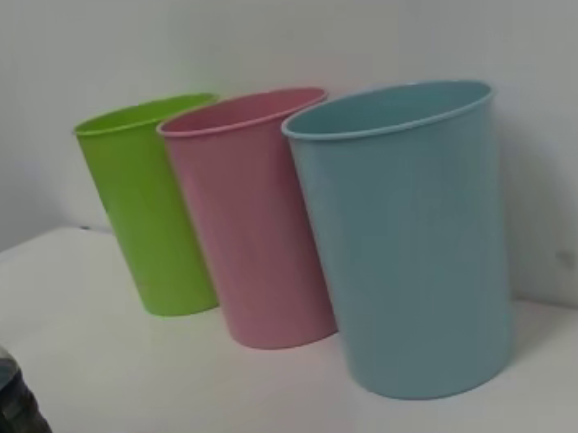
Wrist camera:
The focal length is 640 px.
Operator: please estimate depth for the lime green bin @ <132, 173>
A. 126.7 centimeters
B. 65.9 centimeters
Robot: B
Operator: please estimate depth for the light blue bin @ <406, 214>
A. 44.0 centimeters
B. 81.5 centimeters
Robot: A
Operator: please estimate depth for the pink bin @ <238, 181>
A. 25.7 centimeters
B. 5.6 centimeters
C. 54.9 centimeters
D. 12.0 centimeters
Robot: C
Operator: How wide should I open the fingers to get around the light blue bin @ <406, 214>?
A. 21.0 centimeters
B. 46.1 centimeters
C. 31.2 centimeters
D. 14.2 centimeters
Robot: D
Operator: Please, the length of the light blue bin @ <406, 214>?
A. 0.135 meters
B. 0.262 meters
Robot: B
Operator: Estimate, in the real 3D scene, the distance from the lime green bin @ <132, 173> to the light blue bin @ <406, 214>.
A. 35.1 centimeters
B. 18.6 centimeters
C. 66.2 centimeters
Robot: A
